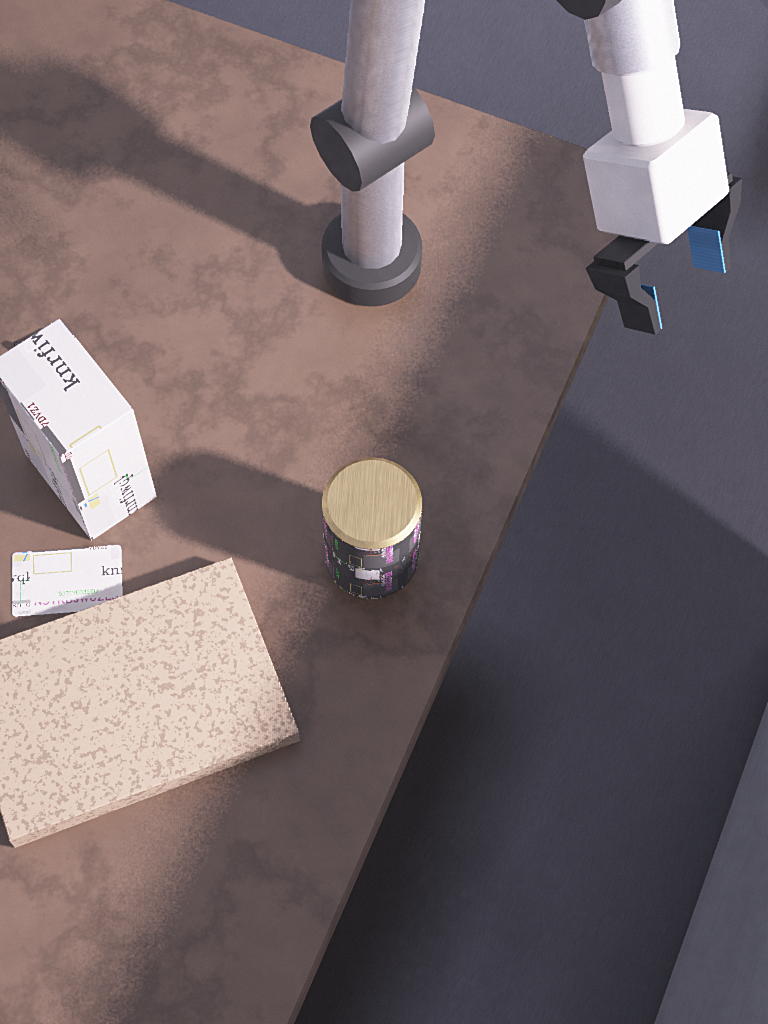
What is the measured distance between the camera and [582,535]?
7.173 ft

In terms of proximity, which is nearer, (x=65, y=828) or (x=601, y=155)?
(x=601, y=155)

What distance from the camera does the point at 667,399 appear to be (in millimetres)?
2264

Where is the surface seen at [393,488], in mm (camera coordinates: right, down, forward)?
(7, -17, 1294)

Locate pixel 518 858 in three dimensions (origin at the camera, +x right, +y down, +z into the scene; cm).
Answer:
(15.5, 40.0, 202.2)

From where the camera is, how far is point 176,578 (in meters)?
1.356

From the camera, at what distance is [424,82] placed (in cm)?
246.3

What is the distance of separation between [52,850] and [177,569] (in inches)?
9.38

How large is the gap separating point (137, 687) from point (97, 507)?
0.144 metres

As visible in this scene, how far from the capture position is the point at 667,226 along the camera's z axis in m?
1.004

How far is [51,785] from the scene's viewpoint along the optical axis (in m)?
1.290

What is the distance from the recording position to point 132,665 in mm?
1328

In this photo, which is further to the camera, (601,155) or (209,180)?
(209,180)

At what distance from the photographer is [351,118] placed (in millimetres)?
1277

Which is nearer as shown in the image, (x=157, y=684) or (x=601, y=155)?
(x=601, y=155)

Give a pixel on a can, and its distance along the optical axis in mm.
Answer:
[371, 527], 1282 mm

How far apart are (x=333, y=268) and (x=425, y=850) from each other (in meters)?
0.825

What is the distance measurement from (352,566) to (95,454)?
0.208 m
